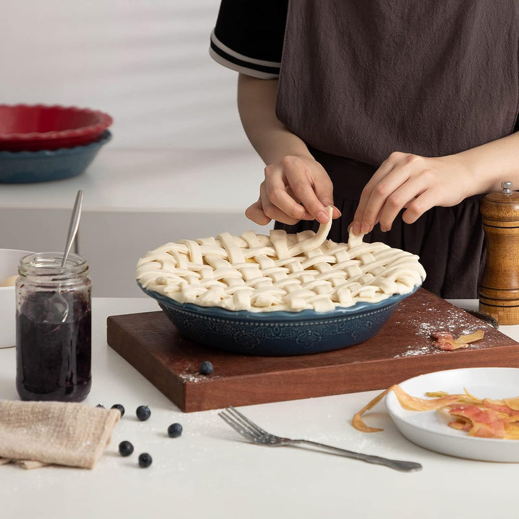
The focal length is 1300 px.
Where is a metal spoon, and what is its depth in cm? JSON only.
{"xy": [71, 237], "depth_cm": 117.0}
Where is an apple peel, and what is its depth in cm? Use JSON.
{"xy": [455, 343], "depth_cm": 126.4}
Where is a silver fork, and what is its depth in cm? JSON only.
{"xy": [280, 441], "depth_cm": 110.1}
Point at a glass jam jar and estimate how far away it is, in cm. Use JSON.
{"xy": [53, 327], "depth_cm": 112.8}
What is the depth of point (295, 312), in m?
1.18
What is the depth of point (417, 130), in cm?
156.0
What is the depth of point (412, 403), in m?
1.14
